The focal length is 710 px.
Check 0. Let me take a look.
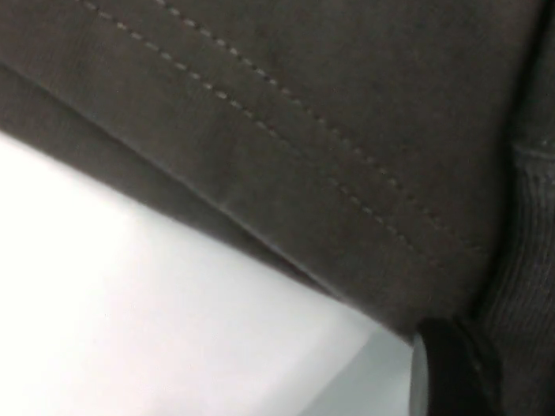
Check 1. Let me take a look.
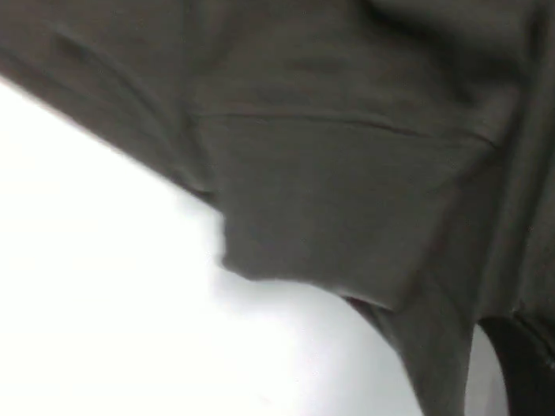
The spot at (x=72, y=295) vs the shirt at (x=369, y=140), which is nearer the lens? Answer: the shirt at (x=369, y=140)
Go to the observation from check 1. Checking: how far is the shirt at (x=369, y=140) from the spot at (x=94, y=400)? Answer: around 15.4 cm
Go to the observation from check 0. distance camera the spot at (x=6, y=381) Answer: around 13.7 cm
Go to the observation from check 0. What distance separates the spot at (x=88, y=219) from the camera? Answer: around 12.6 cm
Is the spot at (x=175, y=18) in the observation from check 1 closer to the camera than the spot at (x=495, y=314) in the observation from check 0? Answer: nope
